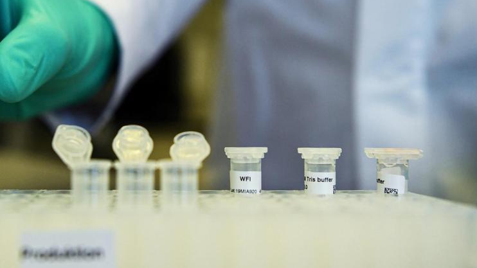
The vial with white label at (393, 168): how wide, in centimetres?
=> 1.5 cm.
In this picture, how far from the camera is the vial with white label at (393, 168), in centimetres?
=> 24.5 cm.
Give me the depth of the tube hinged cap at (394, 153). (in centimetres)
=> 24.1 cm.
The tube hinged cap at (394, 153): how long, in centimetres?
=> 1.9 cm.
